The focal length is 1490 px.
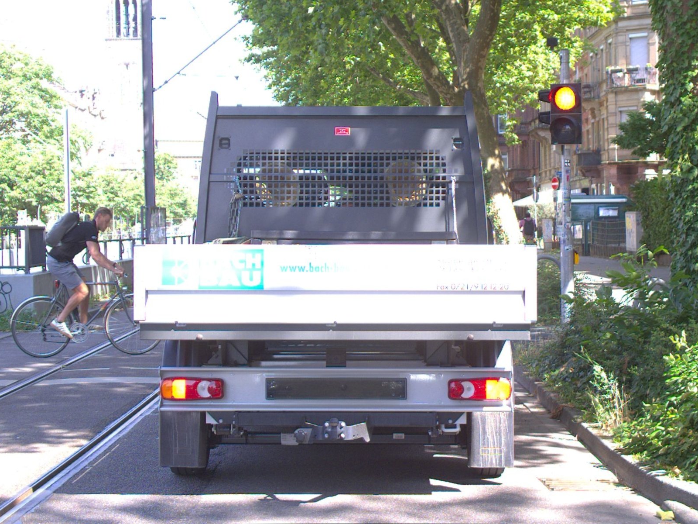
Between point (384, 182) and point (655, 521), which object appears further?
point (384, 182)

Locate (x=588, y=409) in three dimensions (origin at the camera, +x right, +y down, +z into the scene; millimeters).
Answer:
(1785, 1090, 11130)

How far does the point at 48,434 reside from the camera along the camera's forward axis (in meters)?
10.8

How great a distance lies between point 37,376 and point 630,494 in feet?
27.4

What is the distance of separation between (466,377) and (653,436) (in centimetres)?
176

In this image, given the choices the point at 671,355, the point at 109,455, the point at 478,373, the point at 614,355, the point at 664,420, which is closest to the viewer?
the point at 478,373

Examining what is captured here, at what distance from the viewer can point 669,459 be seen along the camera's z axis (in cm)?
865

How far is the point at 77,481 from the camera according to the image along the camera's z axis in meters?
8.94

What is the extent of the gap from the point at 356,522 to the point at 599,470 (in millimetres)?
2101

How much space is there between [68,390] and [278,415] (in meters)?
5.99

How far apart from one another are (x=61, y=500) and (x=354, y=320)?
198 centimetres

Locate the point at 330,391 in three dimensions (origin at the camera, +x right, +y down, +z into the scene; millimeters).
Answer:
(-102, 705, 8173)

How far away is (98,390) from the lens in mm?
13633

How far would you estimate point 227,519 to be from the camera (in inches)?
306

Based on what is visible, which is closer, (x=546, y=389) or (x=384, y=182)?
(x=384, y=182)

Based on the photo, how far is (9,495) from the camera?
8.39 m

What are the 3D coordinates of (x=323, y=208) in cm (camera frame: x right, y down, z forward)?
(-17, -36, 1008)

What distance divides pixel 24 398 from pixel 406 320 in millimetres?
6475

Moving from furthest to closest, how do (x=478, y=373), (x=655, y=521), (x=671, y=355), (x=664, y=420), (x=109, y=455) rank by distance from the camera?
1. (x=671, y=355)
2. (x=109, y=455)
3. (x=664, y=420)
4. (x=478, y=373)
5. (x=655, y=521)

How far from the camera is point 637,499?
8.35 m

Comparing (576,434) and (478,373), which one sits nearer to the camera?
(478,373)

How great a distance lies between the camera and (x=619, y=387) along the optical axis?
33.1 feet

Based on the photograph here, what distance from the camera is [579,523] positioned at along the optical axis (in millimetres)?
7719
